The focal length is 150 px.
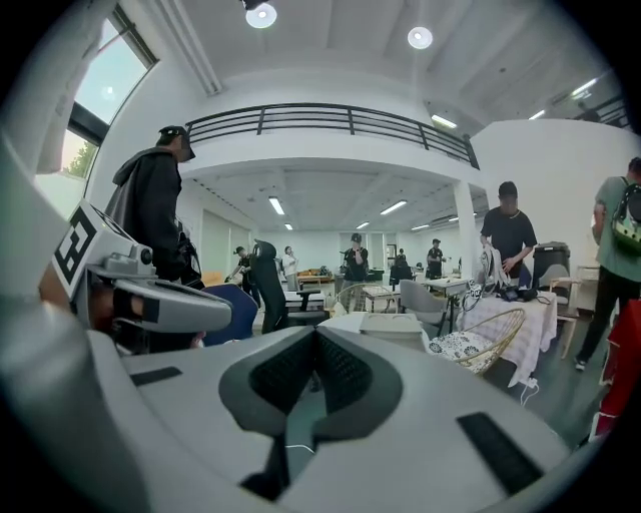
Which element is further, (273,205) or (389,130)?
(273,205)

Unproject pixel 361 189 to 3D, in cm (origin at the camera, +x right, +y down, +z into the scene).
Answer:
(101.8, -152.5, 343.1)

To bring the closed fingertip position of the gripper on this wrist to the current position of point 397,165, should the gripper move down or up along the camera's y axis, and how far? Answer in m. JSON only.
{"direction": "up", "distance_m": 1.391}

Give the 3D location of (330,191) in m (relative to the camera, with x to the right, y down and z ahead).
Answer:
(0.273, -1.499, 3.553)

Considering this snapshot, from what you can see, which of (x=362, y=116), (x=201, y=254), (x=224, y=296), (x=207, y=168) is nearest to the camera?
(x=224, y=296)

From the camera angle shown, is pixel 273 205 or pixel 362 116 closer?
pixel 362 116

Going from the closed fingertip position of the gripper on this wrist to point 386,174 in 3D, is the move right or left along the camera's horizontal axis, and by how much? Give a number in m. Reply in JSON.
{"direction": "right", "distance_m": 1.230}

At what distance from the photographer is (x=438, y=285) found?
86.62 inches

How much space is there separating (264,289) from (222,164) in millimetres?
1994

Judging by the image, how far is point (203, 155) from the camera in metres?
1.77

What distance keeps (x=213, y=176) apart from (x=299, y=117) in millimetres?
1977

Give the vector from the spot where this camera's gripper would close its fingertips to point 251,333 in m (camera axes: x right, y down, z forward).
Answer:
(-0.506, 0.562, 0.924)

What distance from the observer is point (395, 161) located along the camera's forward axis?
6.462ft

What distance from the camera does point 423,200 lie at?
382.8 centimetres

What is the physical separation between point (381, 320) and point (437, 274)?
169.42 inches

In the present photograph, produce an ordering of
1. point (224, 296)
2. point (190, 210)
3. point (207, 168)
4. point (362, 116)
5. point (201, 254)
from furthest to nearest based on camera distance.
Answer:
1. point (201, 254)
2. point (190, 210)
3. point (362, 116)
4. point (207, 168)
5. point (224, 296)

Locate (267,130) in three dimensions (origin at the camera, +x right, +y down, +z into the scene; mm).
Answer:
(-836, -2012, 2027)

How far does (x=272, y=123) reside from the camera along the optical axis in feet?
6.62

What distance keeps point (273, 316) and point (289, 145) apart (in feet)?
7.00

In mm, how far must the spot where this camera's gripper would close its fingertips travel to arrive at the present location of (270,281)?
1225

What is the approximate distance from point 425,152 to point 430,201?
7.767ft

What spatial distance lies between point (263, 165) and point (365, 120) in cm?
197.9

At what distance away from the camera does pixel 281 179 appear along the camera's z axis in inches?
106.91

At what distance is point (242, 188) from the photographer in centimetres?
314.2

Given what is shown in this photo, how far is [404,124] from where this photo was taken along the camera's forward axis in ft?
7.19

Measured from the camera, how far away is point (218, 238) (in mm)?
3860

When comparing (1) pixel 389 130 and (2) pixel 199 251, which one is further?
(2) pixel 199 251
